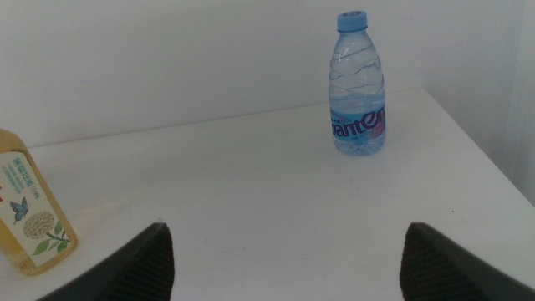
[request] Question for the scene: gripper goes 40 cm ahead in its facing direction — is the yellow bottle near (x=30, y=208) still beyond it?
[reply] no
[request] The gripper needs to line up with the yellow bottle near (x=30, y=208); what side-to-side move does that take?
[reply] The TCP must translate sideways to align with the yellow bottle near (x=30, y=208), by 230 mm to the left.
